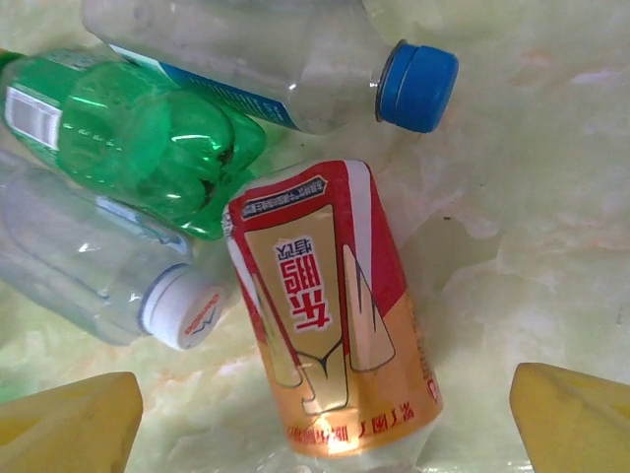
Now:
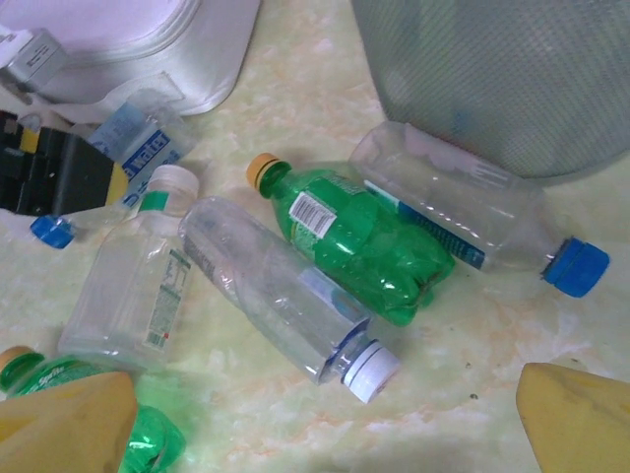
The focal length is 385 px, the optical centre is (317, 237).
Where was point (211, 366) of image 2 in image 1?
[30, 351]
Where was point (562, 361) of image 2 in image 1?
[432, 223]
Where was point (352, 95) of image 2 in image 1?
out of view
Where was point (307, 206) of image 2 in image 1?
[22, 107]
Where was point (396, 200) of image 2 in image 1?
[156, 63]
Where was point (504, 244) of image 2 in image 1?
[301, 83]
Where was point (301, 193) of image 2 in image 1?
[10, 90]
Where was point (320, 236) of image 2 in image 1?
[54, 148]
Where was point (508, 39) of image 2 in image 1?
out of view
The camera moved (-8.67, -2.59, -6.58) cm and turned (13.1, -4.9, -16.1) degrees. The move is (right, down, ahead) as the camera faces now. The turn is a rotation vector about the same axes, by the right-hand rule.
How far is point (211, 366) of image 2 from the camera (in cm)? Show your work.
In image 1: (30, 351)
Lens distortion: small
Without the rotation = (30, 351) rotated by (-13.1, 4.9, 16.1) degrees = (28, 359)
Disparity in x = 28 - 211 = -183 px
Pixels from centre = 28 - 317 = -289 px
Depth = (focal length · move right - pixels from centre · move ahead) / disparity = (385 · (-8.67) - (-289) · (-6.58)) / (-183) = (-3337.95 - 1901.62) / (-183) = -5239.57 / (-183) = 28.6 cm
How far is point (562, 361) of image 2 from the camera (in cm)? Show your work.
In image 1: (432, 223)
Lens distortion: small
Without the rotation = (432, 223) rotated by (-13.1, 4.9, 16.1) degrees = (459, 351)
Disparity in x = 459 - 562 = -103 px
Pixels from centre = 459 - 317 = 142 px
Depth = (focal length · move right - pixels from centre · move ahead) / disparity = (385 · (-8.67) - 142 · (-6.58)) / (-103) = (-3337.95 - (-934.36)) / (-103) = -2403.59 / (-103) = 23.3 cm
